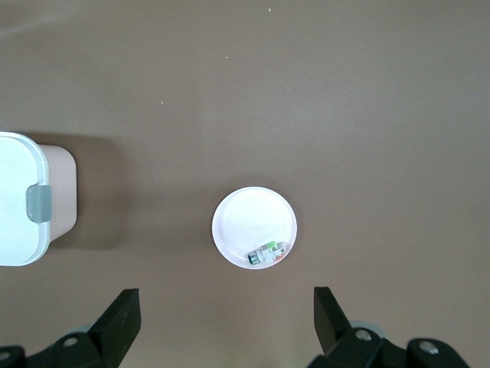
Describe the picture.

A small white and green item rests on a round white plate on a plain grey-brown surface, with a lidded container to the left and two black gripper fingers at the bottom.

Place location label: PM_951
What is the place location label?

PM_951

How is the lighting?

The lighting is soft and fairly even, with gentle shadows and a faint sheen on the surface.

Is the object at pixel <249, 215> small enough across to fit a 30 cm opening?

yes

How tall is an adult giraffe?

An adult giraffe is usually about 4.3 to 5.5 metres tall.

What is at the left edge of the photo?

It is a white plastic container with a lid and a grey-blue clip.

